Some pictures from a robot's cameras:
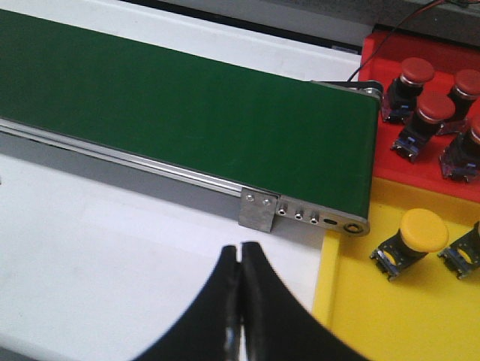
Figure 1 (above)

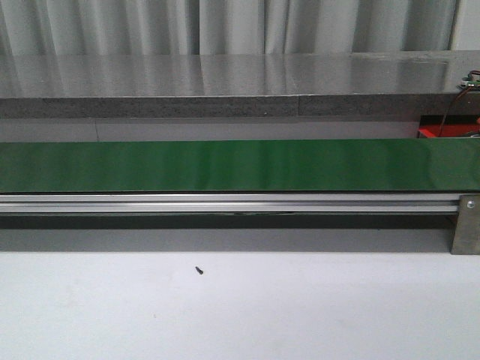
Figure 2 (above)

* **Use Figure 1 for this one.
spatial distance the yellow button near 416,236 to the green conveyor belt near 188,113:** 9.1 in
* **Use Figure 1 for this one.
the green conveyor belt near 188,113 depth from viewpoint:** 14.5 in
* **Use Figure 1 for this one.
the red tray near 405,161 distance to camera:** 17.1 in
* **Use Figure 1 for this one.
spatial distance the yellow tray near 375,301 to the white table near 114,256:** 9.8 in
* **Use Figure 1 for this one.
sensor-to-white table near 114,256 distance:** 14.0 in
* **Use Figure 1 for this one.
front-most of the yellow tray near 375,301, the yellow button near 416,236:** The yellow button
